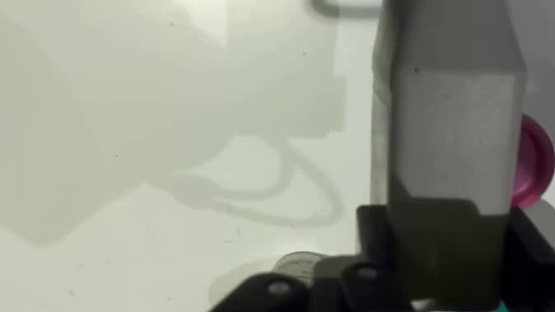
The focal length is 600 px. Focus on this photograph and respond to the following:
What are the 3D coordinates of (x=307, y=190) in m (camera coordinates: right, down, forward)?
(0.018, 0.020, 0.349)

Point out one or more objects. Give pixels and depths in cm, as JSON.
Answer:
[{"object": "pale squarish bottle", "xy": [457, 118], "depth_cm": 14.1}]

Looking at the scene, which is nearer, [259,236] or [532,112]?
[532,112]

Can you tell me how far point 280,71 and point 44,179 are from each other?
0.532ft

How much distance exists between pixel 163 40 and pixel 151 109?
0.041 metres

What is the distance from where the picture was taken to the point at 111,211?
14.91 inches

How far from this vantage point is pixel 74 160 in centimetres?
36.7

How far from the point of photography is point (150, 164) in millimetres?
359

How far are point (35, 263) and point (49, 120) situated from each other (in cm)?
10.6

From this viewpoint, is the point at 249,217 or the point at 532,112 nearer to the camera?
the point at 532,112

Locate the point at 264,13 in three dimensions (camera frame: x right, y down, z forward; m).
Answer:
(-0.006, -0.072, 0.308)

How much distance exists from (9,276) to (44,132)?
11.6cm

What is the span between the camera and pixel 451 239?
147 mm

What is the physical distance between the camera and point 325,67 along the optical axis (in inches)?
12.40

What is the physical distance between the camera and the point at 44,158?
0.370 metres

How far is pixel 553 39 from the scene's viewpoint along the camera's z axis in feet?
0.945

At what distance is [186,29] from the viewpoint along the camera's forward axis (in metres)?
0.320

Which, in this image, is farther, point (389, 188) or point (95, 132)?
point (95, 132)
